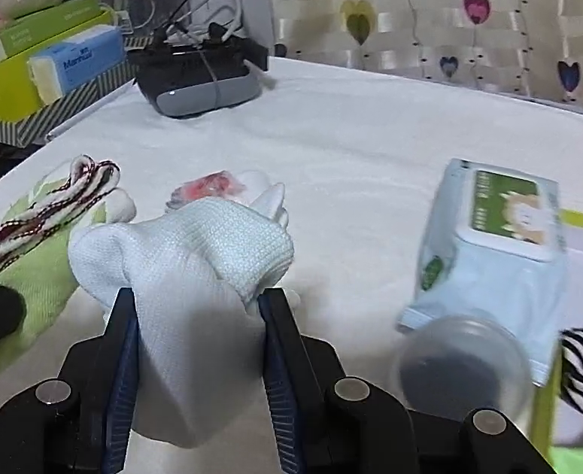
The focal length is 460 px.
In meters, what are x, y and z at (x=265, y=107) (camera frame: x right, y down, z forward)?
(-0.028, -0.149, 0.525)

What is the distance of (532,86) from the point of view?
0.681 m

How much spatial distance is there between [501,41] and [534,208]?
52.6cm

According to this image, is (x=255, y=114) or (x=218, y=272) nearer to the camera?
(x=218, y=272)

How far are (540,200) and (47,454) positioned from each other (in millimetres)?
301

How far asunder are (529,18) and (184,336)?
75.4cm

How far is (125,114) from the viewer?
531 millimetres

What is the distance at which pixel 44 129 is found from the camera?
0.524 m

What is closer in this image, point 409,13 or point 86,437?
point 86,437

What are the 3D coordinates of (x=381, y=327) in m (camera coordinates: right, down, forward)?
(0.059, 0.058, 0.290)

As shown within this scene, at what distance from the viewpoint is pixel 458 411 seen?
0.186 m

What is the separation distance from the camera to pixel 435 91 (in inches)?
21.23

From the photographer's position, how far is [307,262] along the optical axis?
33.6 cm

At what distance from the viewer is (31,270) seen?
0.145m

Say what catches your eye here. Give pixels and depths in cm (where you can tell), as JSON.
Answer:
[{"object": "rolled white sock", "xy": [192, 277], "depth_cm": 10.3}, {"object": "clear cup", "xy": [463, 360]}]

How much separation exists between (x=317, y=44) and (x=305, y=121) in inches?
10.57

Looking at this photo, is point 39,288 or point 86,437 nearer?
point 86,437

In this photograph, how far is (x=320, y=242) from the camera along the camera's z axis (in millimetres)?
351
